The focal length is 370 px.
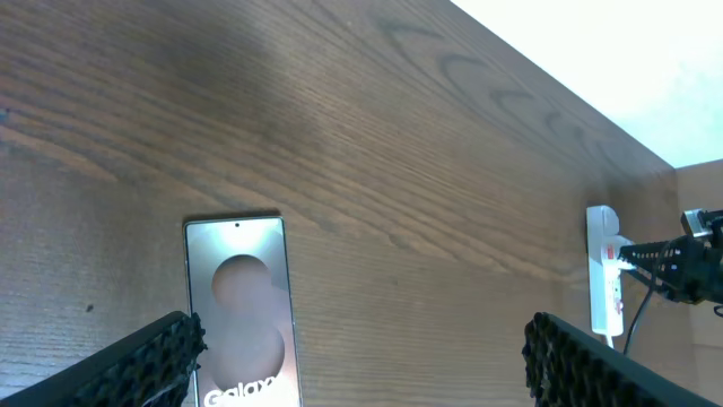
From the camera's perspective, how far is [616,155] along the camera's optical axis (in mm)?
731

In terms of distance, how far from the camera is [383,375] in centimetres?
35.3

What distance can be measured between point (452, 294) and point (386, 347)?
0.347ft

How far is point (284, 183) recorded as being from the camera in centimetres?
32.7

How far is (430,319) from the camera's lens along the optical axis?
1.300 feet

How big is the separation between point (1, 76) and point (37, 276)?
0.425 ft

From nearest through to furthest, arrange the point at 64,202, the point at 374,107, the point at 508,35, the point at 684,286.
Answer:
the point at 64,202 → the point at 374,107 → the point at 684,286 → the point at 508,35

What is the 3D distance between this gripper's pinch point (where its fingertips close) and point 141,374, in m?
0.050

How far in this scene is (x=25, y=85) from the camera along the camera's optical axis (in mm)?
238

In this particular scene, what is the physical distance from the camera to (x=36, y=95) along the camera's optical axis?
0.787 feet

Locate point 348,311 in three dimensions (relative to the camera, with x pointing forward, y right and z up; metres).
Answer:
(0.343, -0.015, -0.100)

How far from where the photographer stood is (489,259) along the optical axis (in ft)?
1.526

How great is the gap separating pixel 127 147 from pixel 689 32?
27.70 inches

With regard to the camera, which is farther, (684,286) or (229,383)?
(684,286)

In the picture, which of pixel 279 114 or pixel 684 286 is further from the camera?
pixel 684 286

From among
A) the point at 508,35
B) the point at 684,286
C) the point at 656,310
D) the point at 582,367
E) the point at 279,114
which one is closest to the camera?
the point at 582,367

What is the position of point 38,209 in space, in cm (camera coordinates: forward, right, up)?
(23.2, -20.8, -0.4)

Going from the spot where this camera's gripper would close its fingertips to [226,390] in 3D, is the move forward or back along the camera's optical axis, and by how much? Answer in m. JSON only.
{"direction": "forward", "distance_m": 0.177}

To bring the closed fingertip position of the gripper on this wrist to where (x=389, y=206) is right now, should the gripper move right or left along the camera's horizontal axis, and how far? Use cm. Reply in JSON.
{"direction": "right", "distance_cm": 2.7}

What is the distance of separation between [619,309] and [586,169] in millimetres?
241

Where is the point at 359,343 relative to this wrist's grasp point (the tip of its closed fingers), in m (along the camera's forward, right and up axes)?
(0.249, -0.004, -0.097)

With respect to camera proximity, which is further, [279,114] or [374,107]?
[374,107]

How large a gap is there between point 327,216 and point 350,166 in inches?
2.30

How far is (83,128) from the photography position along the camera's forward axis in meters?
0.251

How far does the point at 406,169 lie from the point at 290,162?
0.447ft

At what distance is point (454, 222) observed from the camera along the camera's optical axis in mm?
440

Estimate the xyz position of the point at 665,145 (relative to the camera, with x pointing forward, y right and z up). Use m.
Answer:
(0.810, 0.672, 0.131)
